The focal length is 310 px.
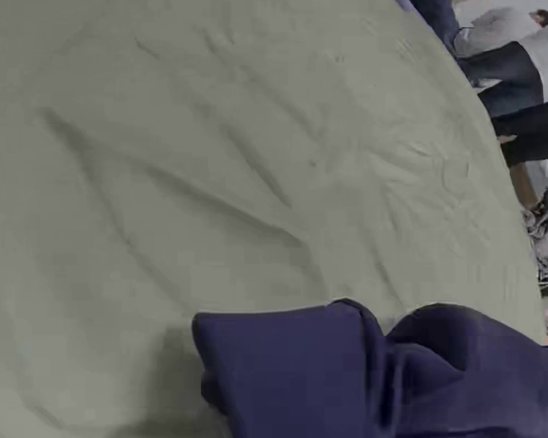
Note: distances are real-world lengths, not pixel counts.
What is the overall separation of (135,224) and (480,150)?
0.662 metres

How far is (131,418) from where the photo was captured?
70mm

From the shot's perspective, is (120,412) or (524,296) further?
(524,296)

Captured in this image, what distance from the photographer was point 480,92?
1.442 meters

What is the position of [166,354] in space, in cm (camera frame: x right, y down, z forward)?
(-3.4, 3.8, 8.5)

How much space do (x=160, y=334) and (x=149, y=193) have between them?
46 millimetres

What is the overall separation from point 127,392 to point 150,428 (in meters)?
0.012

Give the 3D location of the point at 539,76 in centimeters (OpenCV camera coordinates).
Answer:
(120.0, -81.2, 108.7)

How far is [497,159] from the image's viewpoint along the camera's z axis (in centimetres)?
73.8

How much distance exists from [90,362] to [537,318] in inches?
34.37

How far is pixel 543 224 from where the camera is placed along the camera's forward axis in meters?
2.370

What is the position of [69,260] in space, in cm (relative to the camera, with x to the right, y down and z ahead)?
(-5.9, 0.8, 7.9)

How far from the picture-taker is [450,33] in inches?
37.44

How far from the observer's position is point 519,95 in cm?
125.2

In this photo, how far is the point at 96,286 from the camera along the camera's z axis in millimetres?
82

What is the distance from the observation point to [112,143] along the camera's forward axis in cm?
10.2

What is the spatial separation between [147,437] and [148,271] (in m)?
0.049

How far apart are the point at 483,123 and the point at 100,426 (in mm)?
1007

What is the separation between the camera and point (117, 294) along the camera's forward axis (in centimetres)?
8.5
